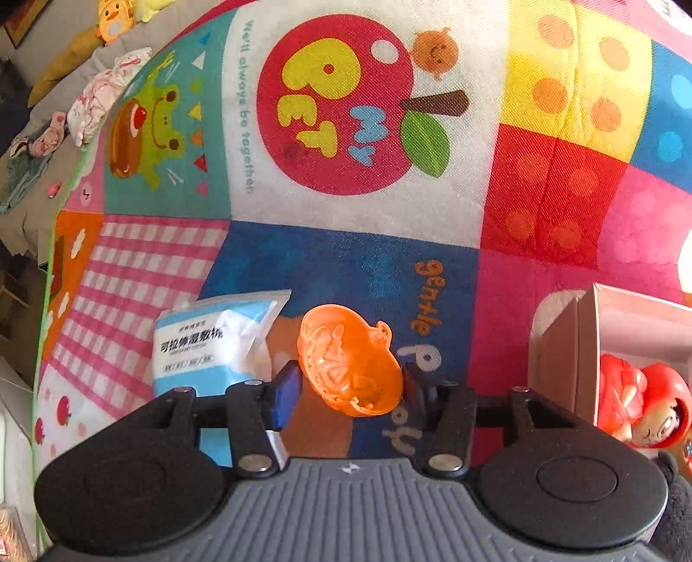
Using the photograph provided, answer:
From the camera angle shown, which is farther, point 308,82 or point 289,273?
point 289,273

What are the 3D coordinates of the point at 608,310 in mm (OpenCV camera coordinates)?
(123, 9, 118)

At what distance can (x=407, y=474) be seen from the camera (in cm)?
5.4

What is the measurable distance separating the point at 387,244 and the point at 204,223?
165 mm

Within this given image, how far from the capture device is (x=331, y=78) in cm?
17.6

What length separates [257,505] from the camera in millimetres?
46

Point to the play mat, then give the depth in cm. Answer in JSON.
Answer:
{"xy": [368, 259], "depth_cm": 22.3}

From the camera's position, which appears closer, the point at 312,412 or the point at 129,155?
the point at 312,412

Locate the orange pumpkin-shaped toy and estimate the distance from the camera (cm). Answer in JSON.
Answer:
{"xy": [350, 361], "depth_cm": 13.6}

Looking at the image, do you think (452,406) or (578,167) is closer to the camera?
(452,406)

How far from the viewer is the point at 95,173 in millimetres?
285

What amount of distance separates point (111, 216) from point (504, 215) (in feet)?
1.305

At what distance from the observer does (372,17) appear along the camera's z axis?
0.145 meters

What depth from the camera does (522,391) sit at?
8.3cm

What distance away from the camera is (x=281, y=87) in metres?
0.188

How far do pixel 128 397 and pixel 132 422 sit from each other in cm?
19.0

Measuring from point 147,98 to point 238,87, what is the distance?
121 mm

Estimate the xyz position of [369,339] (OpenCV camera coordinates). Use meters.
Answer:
(0.008, 0.020, 0.138)

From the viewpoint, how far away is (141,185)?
266 mm
